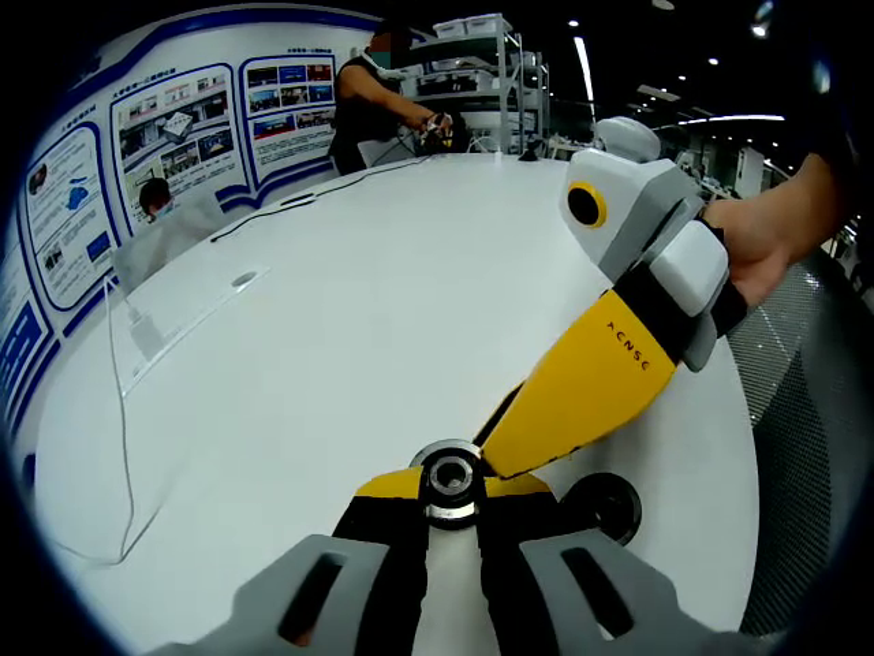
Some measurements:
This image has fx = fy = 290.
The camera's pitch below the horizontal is 39 degrees.
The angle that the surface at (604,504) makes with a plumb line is 87 degrees.
